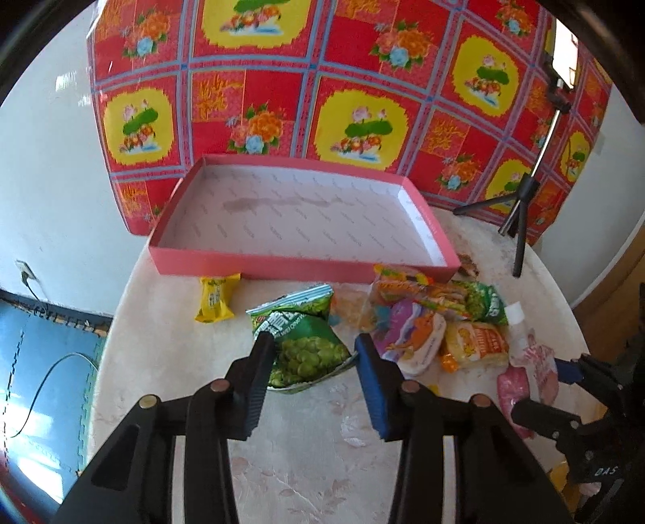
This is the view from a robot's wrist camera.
**In the actual world, the yellow sweet at column 214, row 296 is how far from the green pea packet at column 302, row 339? Answer in a sentence.**
They're about 0.083m apart.

**In the actual world, the spot at pixel column 123, row 242 is how far from the pink box at column 282, row 264? Answer in a sentence.**
They're about 0.387m apart.

**In the actual world, the spot at pixel column 417, row 275 is how far from the spot at pixel column 379, row 422? Answer in a sentence.**
They're about 0.134m apart.

**In the actual world, the spot at pixel column 367, row 133 is how far from the spot at pixel column 382, row 408? Answer in a sentence.**
They're about 0.299m apart.

**In the actual world, the spot at pixel column 468, row 194 is how far from the spot at pixel column 329, row 425? Answer in a sentence.**
They're about 0.392m apart.

**Please report the distance between the lens and the yellow sweet at column 214, row 296. Answer in a sentence.**
I'd estimate 0.164m.

**what depth is the pink box at column 282, row 264 at
Tell me briefly.**
0.179m or so.

**Say whether the green pea packet at column 302, row 339 is located less than 0.2m from the camera that shot this. Yes or no?**
Yes.

